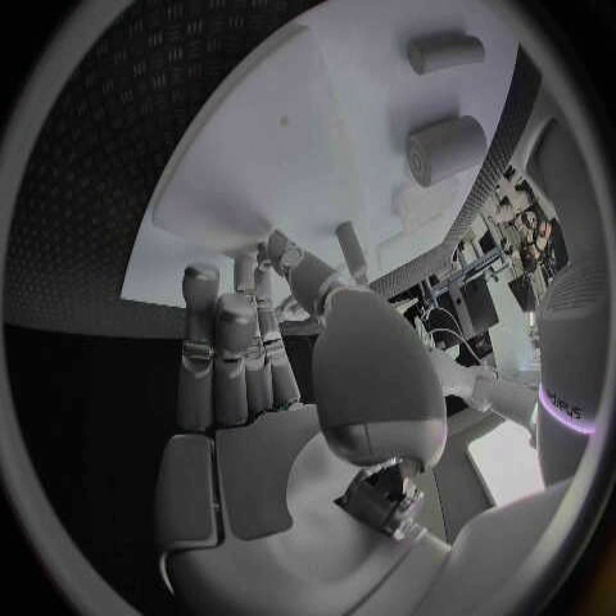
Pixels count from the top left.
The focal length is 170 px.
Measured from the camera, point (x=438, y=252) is 14.4 inches away.
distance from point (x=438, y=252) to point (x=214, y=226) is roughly 19.7 inches
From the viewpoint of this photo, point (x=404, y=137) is 3.5 inches away.
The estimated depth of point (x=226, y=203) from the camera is 3.6 inches.
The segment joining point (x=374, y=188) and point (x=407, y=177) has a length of 1.5 inches.
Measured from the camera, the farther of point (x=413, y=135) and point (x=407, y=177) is point (x=407, y=177).
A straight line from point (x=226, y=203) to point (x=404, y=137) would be 5.1 inches long.
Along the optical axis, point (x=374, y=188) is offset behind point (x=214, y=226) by 1.1 inches.
